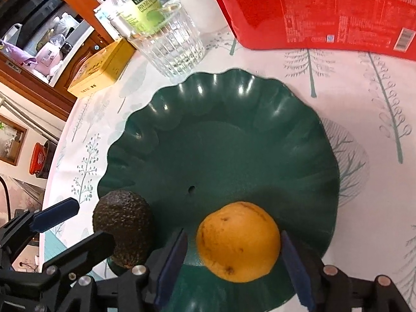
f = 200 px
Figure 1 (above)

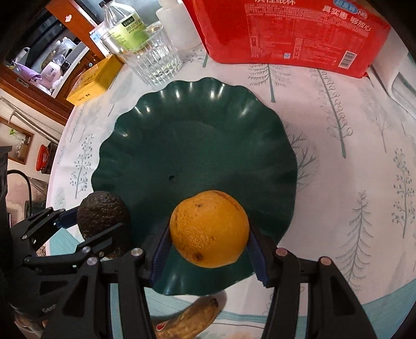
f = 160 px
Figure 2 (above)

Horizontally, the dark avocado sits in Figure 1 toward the left.
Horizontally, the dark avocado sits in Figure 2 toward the left.
